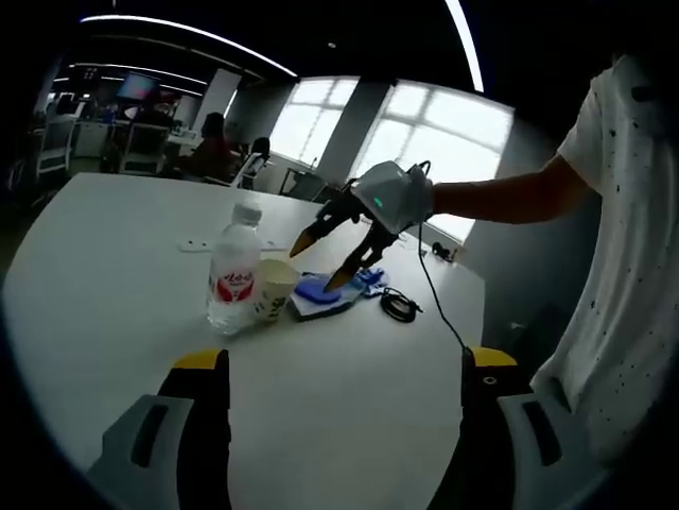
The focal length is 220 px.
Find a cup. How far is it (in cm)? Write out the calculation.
Pixel: (277, 276)
Edges: (273, 321), (278, 260)
Apparent size = √((278 - 273)² + (321 - 260)²) = 61 px
Real size ≈ 9.6 cm
Distance = focal length × real size / apparent size = 220 × 9.6 / 61 = 34.6 cm
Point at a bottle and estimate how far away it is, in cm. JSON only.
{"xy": [237, 250], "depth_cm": 22.1}
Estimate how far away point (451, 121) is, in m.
2.184
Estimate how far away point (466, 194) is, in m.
0.286
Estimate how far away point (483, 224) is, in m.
2.017
